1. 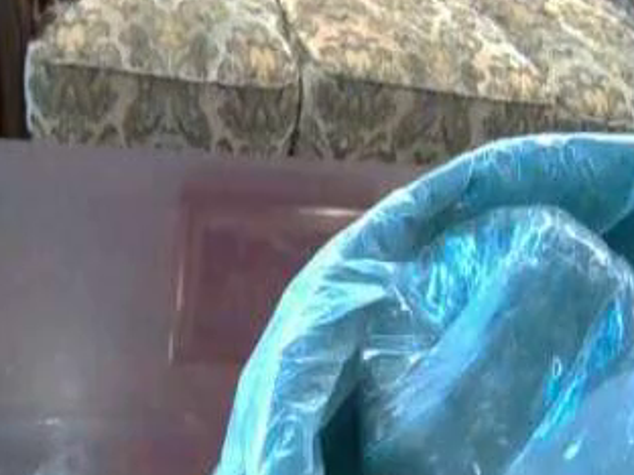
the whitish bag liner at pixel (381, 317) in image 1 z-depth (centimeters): 21.4
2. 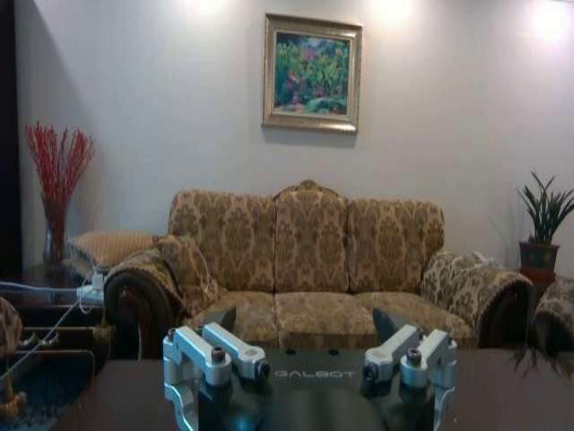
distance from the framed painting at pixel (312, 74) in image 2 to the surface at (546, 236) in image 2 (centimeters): 210.8
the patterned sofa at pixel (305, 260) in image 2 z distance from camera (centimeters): 199.1
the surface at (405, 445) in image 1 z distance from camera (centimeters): 20.0
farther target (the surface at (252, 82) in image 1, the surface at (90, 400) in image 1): surface at (252, 82) in image 1
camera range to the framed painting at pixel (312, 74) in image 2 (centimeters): 228.4
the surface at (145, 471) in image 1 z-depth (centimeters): 51.6
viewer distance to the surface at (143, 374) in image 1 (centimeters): 59.0
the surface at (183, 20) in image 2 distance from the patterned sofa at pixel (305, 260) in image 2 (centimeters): 162.7
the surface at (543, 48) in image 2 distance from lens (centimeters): 248.2
